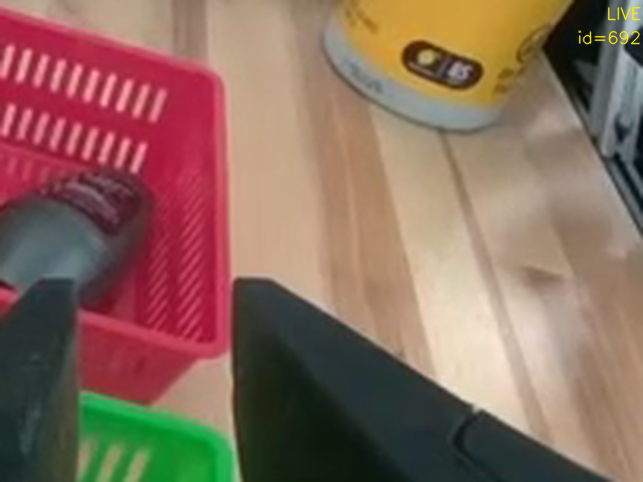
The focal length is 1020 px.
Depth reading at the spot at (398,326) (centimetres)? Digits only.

43.6

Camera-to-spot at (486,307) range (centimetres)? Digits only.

47.0

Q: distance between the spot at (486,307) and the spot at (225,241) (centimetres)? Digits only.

17.2

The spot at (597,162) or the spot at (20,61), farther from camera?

spot at (597,162)

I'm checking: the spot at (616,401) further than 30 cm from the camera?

yes

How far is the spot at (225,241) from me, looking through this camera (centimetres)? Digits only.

33.2

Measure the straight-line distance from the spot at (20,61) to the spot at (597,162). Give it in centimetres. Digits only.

34.7

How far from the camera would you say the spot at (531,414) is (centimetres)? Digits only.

43.1

